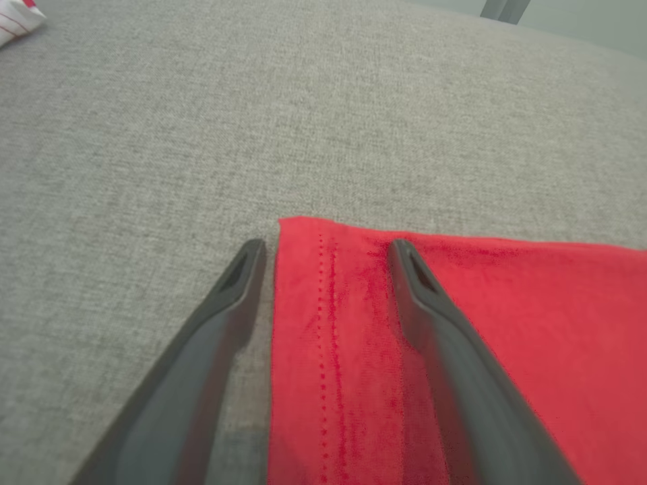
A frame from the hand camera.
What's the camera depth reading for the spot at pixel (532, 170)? 132 millimeters.
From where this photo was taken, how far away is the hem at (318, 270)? 97 millimeters.
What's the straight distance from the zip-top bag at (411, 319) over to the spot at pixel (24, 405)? Not in frame.
